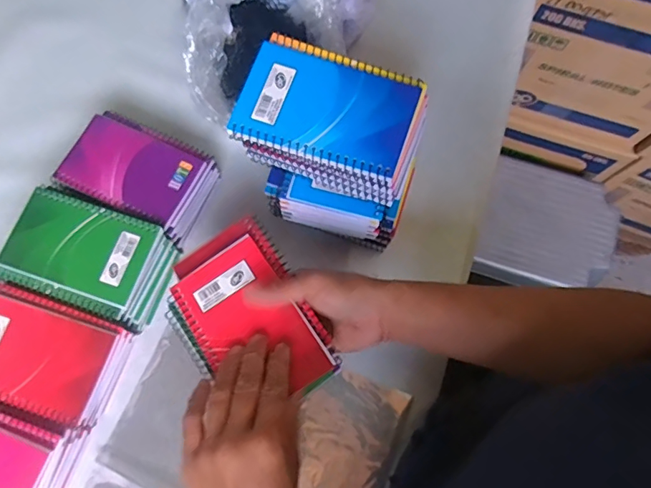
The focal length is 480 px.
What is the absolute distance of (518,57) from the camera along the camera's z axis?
0.58 meters

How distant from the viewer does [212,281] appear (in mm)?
389

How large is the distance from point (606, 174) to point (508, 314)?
83.2cm

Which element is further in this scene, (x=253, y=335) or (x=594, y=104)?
(x=594, y=104)

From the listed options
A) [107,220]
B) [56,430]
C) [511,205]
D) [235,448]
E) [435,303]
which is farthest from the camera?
[511,205]

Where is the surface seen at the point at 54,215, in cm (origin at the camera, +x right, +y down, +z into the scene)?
(-25.7, -2.7, 44.6)

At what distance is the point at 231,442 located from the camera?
0.993 feet

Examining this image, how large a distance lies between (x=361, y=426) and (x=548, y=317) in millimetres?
216

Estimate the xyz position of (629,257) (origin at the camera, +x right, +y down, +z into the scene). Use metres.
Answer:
(0.830, 0.036, 1.308)

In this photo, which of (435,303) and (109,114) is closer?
(435,303)

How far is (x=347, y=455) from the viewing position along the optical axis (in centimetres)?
45.2

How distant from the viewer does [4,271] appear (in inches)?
17.02

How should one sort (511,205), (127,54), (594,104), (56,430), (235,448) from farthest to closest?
(511,205), (594,104), (127,54), (56,430), (235,448)

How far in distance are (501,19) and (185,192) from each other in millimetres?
438

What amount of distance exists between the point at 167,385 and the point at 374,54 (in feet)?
1.42

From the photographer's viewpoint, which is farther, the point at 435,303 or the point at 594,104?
the point at 594,104

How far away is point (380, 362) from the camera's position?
0.46m

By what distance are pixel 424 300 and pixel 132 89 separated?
420 millimetres

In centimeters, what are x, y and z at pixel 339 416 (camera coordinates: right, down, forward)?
(1.3, 16.7, 46.2)

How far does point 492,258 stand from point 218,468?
741 millimetres

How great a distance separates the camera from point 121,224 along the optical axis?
1.454 feet

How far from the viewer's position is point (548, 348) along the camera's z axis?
31.7 centimetres

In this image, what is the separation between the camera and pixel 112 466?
440 mm
